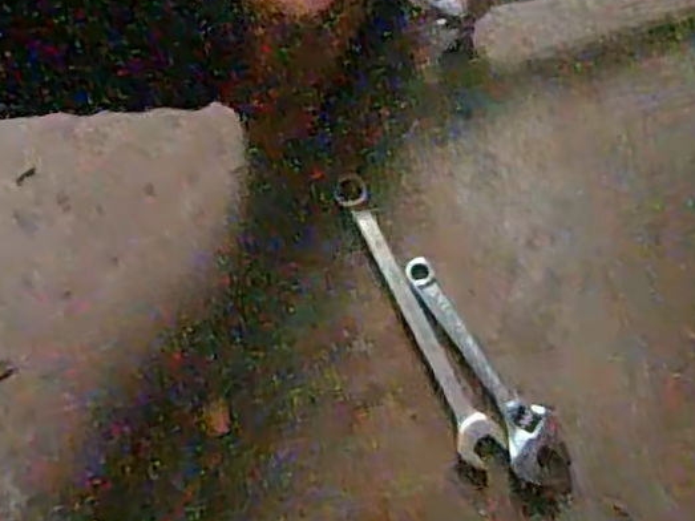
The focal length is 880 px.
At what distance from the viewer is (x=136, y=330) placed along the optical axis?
572 millimetres

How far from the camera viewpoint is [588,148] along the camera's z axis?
1.983 ft

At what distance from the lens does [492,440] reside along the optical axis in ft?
1.740

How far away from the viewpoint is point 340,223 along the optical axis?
584 mm

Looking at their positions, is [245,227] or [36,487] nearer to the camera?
[36,487]

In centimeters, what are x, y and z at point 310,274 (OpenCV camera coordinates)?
(-2.5, 0.9, 58.3)

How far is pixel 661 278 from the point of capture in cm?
56.8

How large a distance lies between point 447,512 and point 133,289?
0.243 m

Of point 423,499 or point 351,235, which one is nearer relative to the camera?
point 423,499

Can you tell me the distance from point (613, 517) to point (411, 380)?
0.456ft

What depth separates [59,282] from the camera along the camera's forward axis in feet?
1.893

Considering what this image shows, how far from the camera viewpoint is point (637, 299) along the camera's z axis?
1.852 feet

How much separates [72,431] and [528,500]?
0.898ft

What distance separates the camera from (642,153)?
602mm

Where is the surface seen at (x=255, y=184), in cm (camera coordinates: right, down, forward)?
(-6.2, -5.2, 59.3)

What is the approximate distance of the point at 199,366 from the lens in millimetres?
567

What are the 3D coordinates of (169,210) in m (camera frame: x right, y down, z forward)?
(-0.121, -0.034, 0.595)

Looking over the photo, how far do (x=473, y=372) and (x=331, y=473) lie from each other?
0.346ft

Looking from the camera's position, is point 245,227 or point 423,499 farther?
point 245,227

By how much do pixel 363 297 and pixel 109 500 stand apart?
0.195 metres

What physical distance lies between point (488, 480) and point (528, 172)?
0.676 ft
